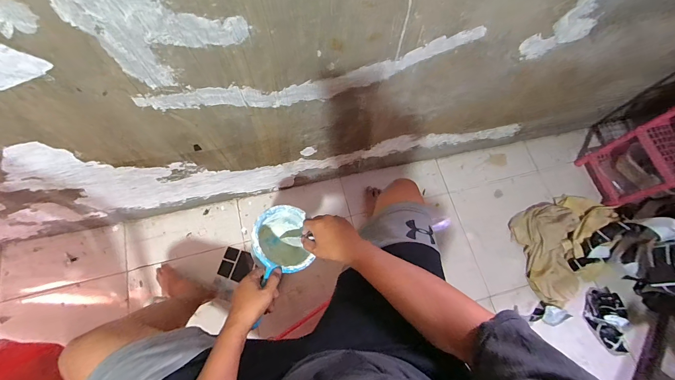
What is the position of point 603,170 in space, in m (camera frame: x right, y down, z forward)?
(0.996, -0.074, 1.150)

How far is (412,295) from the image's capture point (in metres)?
0.480

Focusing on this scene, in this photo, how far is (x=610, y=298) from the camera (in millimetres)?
1021

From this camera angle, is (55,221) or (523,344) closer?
(523,344)

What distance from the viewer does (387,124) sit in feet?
2.964

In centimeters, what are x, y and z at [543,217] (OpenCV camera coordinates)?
(73.9, 9.9, 110.2)

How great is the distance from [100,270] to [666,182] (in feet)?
6.284

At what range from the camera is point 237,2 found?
17.33 inches

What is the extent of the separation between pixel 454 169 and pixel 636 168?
1.942 ft

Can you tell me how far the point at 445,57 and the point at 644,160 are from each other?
0.902 metres

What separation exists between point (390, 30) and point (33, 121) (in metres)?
0.679

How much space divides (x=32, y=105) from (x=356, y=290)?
660mm

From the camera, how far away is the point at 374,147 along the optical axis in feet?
3.361

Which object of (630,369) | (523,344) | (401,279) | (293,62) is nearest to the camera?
(523,344)

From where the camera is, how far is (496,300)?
1.064m

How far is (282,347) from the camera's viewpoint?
0.543 m

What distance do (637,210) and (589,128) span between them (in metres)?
0.388

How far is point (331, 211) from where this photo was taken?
3.846 ft

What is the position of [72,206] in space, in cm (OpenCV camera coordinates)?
(-78.8, 5.0, 91.4)

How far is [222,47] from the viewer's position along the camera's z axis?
0.512m

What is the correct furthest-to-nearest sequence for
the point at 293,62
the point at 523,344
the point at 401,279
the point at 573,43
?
the point at 573,43 → the point at 293,62 → the point at 401,279 → the point at 523,344

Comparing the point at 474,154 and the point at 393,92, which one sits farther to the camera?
the point at 474,154

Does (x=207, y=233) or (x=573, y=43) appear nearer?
(x=573, y=43)
